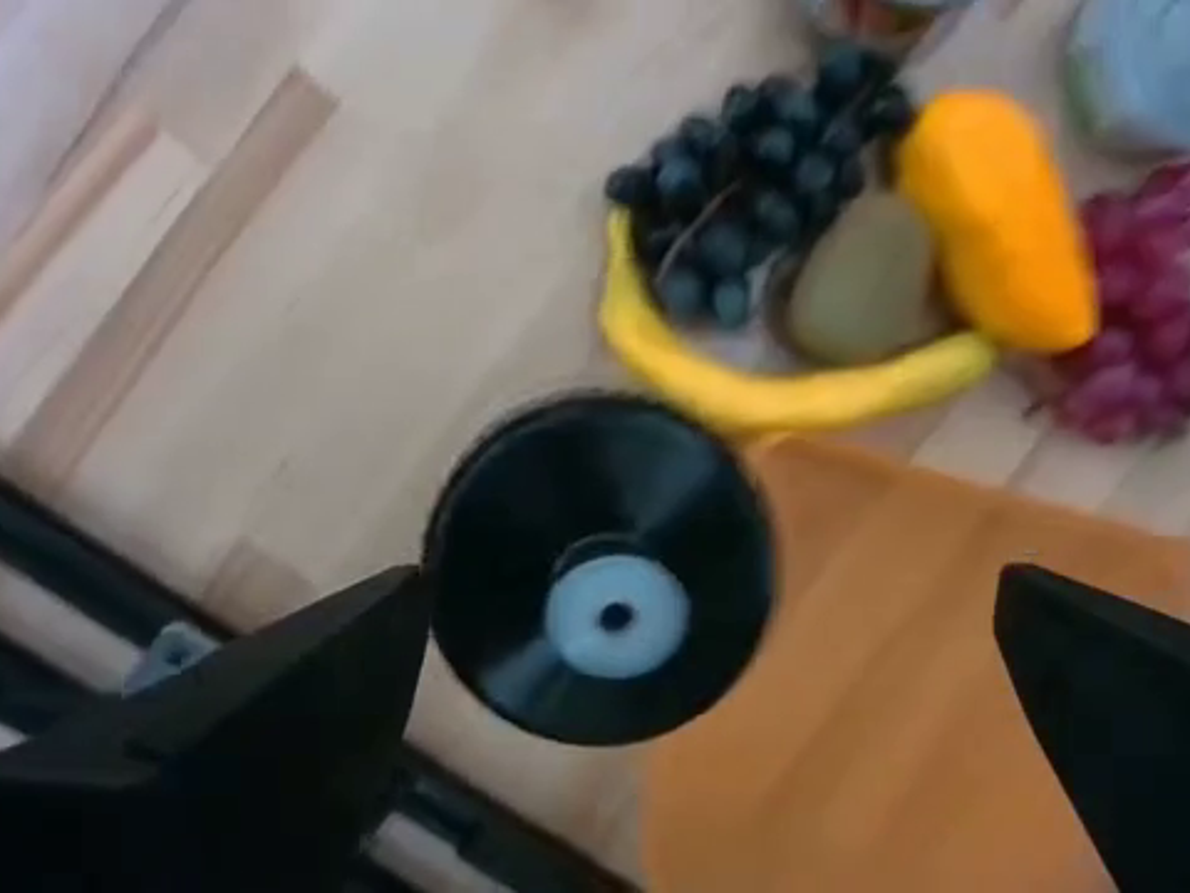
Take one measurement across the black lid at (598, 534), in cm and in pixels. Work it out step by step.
True size ~ 6.0 cm
Endpoints: (598, 395), (598, 742)
Size in the image = 742 - 395 = 347 px
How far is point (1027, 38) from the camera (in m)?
0.347
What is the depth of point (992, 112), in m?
0.307
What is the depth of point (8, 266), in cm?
31.0
